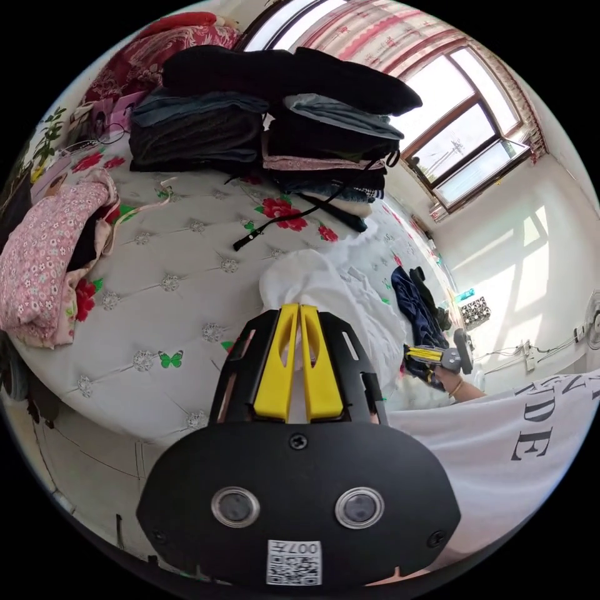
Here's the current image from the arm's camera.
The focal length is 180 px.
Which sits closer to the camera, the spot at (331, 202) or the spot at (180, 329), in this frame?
The spot at (180, 329)
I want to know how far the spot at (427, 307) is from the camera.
97.6 cm
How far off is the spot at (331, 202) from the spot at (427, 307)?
87.8 cm
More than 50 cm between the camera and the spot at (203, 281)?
No
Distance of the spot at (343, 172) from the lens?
58.4 cm
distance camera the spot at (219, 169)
56.8 cm
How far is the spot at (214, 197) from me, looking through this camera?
51.2 cm
